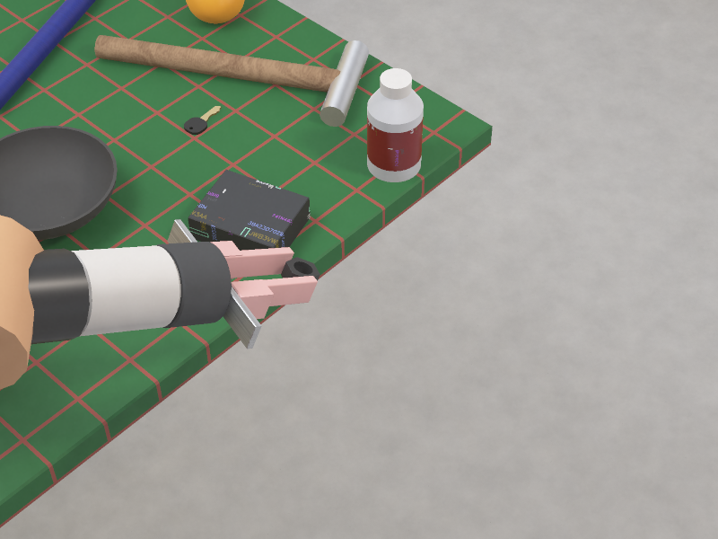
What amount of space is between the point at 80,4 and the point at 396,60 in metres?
1.508

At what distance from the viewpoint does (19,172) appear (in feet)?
4.205

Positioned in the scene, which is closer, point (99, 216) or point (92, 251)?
point (92, 251)

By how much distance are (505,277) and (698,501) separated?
56.5cm

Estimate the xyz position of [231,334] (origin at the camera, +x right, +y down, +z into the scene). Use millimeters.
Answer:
(-115, 58, 1171)

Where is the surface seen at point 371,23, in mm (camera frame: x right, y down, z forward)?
(28, -561, 2984)

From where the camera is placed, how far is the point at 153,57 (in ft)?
4.557

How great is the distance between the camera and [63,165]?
1.289 metres

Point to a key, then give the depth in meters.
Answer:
[201, 122], 1.342 meters

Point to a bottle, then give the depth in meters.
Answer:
[394,128], 1.233 meters

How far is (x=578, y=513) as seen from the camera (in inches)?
83.29

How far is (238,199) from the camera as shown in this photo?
123.0 cm

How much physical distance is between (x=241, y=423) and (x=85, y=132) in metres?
1.043

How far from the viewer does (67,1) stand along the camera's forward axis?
1.445 metres

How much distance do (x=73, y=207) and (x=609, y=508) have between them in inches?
46.78

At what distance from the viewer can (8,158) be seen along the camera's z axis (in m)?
1.278

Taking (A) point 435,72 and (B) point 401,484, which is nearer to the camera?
(B) point 401,484

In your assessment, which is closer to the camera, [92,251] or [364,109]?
[92,251]

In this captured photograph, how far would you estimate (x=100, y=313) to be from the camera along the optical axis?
91.1cm
